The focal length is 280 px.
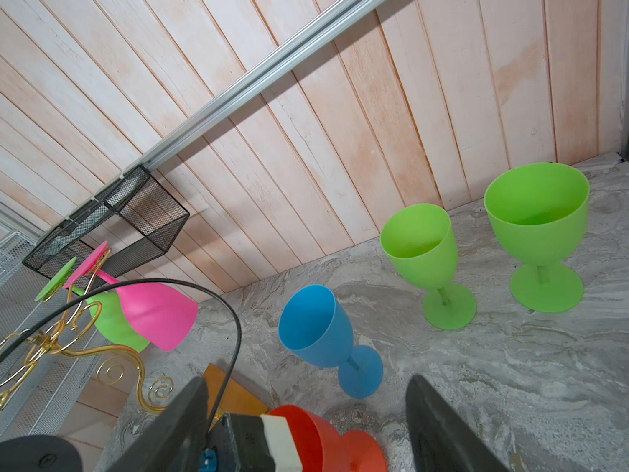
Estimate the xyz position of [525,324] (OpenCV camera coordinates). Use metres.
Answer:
(0.270, 0.106, 0.370)

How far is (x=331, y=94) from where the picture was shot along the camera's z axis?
1.515ft

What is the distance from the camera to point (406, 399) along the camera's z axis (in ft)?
0.313

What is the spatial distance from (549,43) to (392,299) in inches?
16.28

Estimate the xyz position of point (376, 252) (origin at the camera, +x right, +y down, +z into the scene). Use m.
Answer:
(0.126, 0.031, 0.585)

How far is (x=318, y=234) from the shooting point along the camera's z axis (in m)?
0.656

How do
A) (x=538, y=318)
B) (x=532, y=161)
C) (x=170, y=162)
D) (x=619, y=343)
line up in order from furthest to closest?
(x=170, y=162), (x=532, y=161), (x=538, y=318), (x=619, y=343)

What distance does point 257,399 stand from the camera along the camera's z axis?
48.9cm

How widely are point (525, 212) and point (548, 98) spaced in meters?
0.230

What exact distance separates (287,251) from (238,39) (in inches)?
16.77

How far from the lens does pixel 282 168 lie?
558mm

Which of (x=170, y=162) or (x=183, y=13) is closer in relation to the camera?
(x=183, y=13)

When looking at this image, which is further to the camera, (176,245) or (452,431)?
(176,245)

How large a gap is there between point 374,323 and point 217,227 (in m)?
0.422

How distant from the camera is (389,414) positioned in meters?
0.387

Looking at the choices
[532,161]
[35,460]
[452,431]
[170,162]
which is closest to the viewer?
[452,431]

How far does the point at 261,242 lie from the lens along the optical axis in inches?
27.17

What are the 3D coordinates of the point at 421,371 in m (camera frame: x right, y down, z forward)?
(0.149, 0.178, 0.399)

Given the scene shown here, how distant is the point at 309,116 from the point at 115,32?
0.332 meters

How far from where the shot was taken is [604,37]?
0.384 metres

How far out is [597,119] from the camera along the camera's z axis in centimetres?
44.7

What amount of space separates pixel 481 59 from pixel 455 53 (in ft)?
0.131

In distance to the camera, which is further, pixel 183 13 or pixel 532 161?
pixel 532 161
